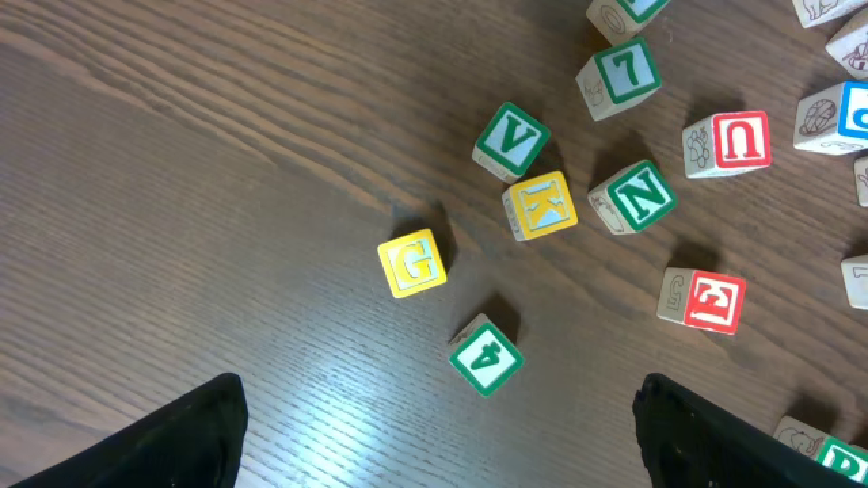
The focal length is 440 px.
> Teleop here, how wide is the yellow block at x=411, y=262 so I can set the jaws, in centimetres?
2.9 centimetres
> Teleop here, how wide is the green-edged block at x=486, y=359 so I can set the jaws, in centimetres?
3.1 centimetres
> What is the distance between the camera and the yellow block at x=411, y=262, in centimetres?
23.3 centimetres
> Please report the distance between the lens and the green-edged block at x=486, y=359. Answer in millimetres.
232 millimetres
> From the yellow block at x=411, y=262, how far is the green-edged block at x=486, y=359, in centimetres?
6.5 centimetres
